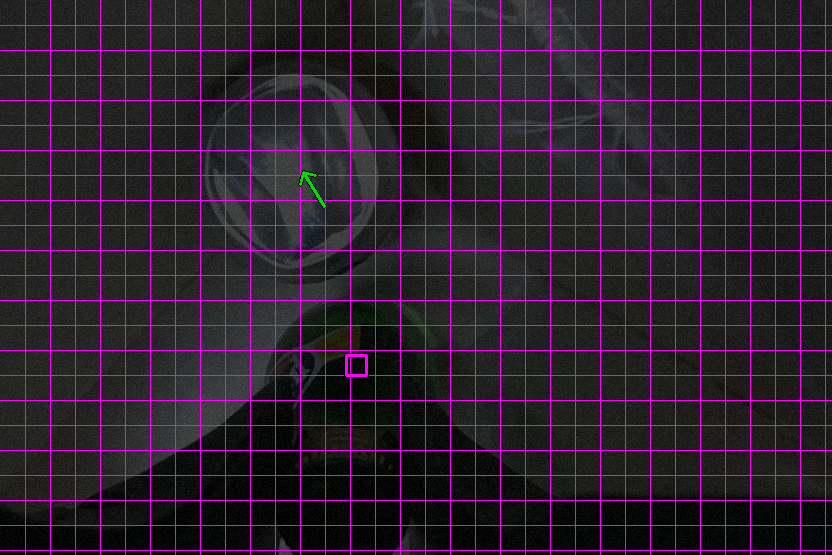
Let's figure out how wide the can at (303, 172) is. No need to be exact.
2 inches

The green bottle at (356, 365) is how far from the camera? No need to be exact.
6 inches

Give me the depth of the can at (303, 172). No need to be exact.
6 inches

